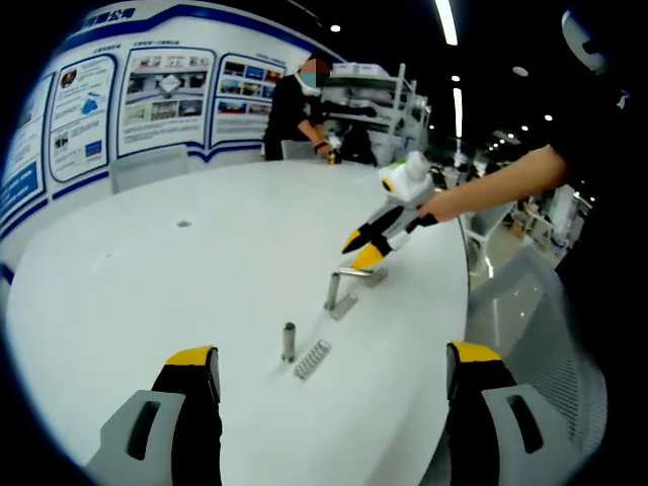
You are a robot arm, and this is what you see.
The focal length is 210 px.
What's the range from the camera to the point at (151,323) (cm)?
Approx. 19.6 cm
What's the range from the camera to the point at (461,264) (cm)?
Approx. 46.1 cm
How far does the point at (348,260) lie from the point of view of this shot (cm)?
Approx. 40.7 cm
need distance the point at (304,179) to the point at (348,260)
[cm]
Approx. 62.5 cm
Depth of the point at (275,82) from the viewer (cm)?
Approx. 202.0 cm
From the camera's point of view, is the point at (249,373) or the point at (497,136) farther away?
The point at (497,136)
